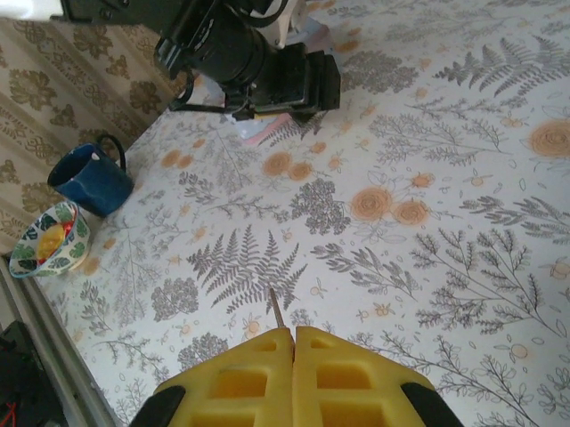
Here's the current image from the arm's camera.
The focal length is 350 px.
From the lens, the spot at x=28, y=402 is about 38.1 cm away.
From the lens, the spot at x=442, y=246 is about 29.5 cm away.
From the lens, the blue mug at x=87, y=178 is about 49.4 cm away.
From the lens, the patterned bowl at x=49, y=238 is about 49.5 cm away.
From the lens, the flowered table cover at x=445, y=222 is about 30.6 cm away.
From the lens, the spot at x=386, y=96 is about 43.2 cm away.
